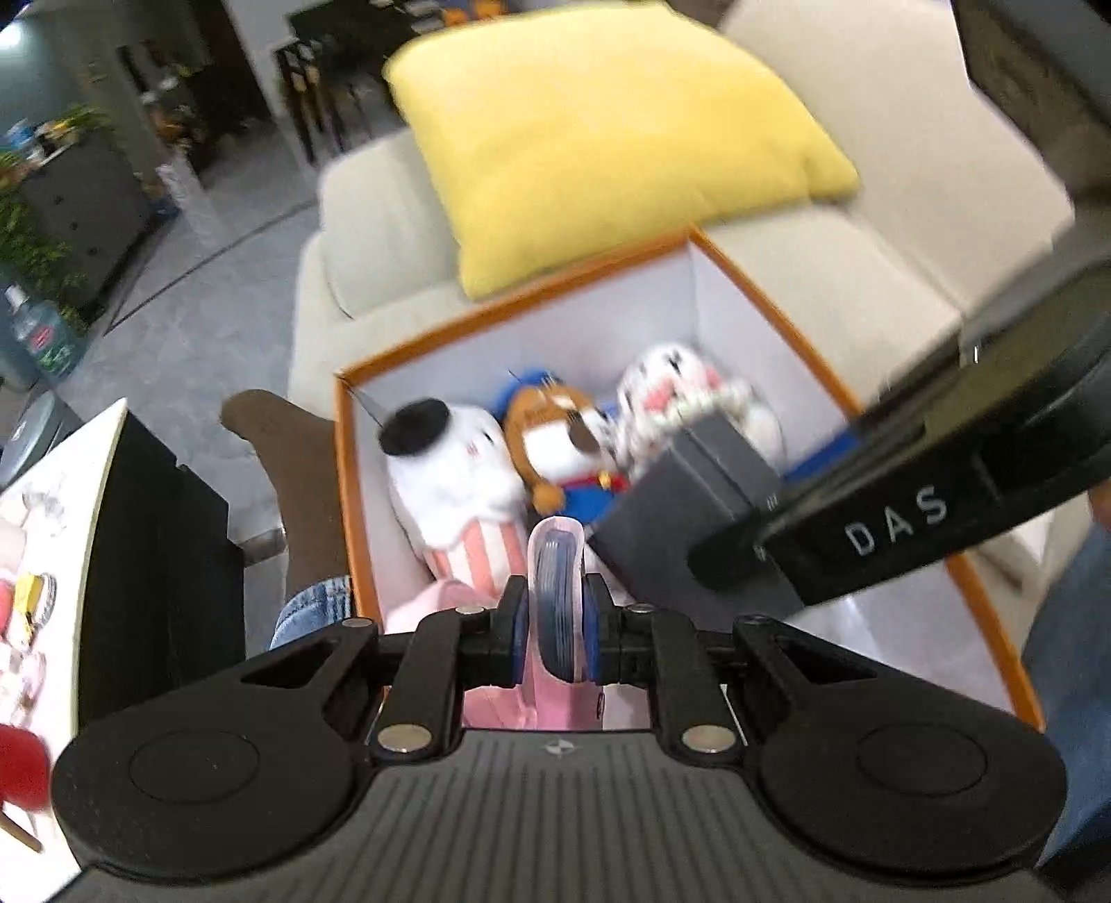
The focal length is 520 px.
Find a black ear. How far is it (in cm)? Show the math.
Pixel: (414, 428)
Endpoints: (380, 446), (448, 412)
Size in pixels = sqrt((448 - 380)**2 + (446 - 412)**2) = 76 px
Physical size ~ 3.6 cm
Distance = focal length * physical size / size in pixels = 520 * 3.6 / 76 = 24.6 cm
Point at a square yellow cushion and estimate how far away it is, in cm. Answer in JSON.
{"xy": [573, 133], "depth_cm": 39.9}
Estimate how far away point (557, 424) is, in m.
0.26
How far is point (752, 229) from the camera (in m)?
0.44
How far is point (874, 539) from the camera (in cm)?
7.5
